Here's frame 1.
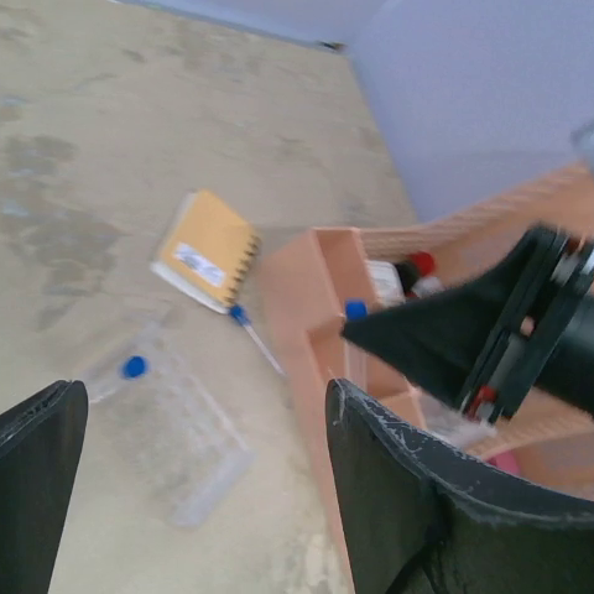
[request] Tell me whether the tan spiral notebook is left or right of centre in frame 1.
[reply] Left.
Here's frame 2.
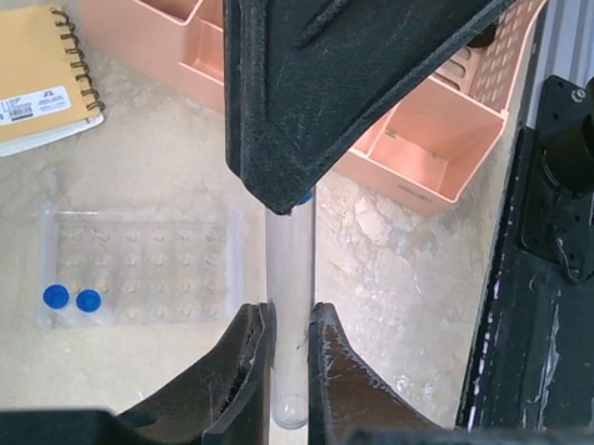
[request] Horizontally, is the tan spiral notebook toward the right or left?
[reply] Left.
